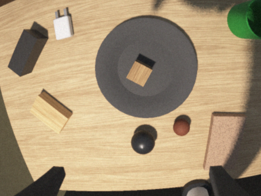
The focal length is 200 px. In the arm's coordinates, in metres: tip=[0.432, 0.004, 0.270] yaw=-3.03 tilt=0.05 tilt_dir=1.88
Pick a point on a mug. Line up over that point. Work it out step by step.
Mug: at (257, 18)
Spot straight below the gripper: (145, 77)
Offset right in the image ≈ 0.258 m
Offset up in the image ≈ 0.134 m
Image right, in the arm's axes = (cos(yaw), sin(yaw)) = (cos(-3.03), sin(-3.03)) = (-0.994, -0.111)
Image up, in the arm's axes = (-sin(yaw), cos(yaw)) = (0.111, -0.994)
Move = offset right · image right + offset up · image up = 0.258 · (-0.994, -0.111) + 0.134 · (0.111, -0.994) = (-0.242, -0.162) m
Goal = tip + move = (0.432, 0.004) + (-0.242, -0.162) = (0.190, -0.158) m
Length of the move = √((-0.242)² + (-0.162)²) = 0.291 m
Lined up before the move (within 0.02 m)? 0.291 ≥ 0.02, so no
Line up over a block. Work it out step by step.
Block: at (139, 73)
Spot straight below the gripper: (145, 77)
Offset right in the image ≈ -0.013 m
Offset up in the image ≈ 0.010 m
Image right, in the arm's axes = (cos(yaw), sin(yaw)) = (cos(-3.03), sin(-3.03)) = (-0.994, -0.111)
Image up, in the arm's axes = (-sin(yaw), cos(yaw)) = (0.111, -0.994)
Move = offset right · image right + offset up · image up = -0.013 · (-0.994, -0.111) + 0.010 · (0.111, -0.994) = (0.014, -0.008) m
Goal = tip + move = (0.432, 0.004) + (0.014, -0.008) = (0.446, -0.004) m
Length of the move = √(0.014² + (-0.008)²) = 0.016 m
Lined up before the move (within 0.02 m)? 0.016 < 0.02, so yes
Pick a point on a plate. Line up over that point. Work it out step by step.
Plate: at (153, 52)
Spot straight below the gripper: (145, 77)
Offset right in the image ≈ 0.016 m
Offset up in the image ≈ 0.046 m
Image right, in the arm's axes = (cos(yaw), sin(yaw)) = (cos(-3.03), sin(-3.03)) = (-0.994, -0.111)
Image up, in the arm's axes = (-sin(yaw), cos(yaw)) = (0.111, -0.994)
Move = offset right · image right + offset up · image up = 0.016 · (-0.994, -0.111) + 0.046 · (0.111, -0.994) = (-0.011, -0.048) m
Goal = tip + move = (0.432, 0.004) + (-0.011, -0.048) = (0.421, -0.044) m
Length of the move = √((-0.011)² + (-0.048)²) = 0.049 m
Lined up before the move (within 0.02 m)? 0.049 ≥ 0.02, so no
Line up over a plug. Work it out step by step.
Plug: at (63, 26)
Spot straight below the gripper: (145, 77)
Offset right in the image ≈ -0.176 m
Offset up in the image ≈ 0.120 m
Image right, in the arm's axes = (cos(yaw), sin(yaw)) = (cos(-3.03), sin(-3.03)) = (-0.994, -0.111)
Image up, in the arm's axes = (-sin(yaw), cos(yaw)) = (0.111, -0.994)
Move = offset right · image right + offset up · image up = -0.176 · (-0.994, -0.111) + 0.120 · (0.111, -0.994) = (0.188, -0.100) m
Goal = tip + move = (0.432, 0.004) + (0.188, -0.100) = (0.620, -0.096) m
Length of the move = √(0.188² + (-0.100)²) = 0.213 m
Lined up before the move (within 0.02 m)? 0.213 ≥ 0.02, so no
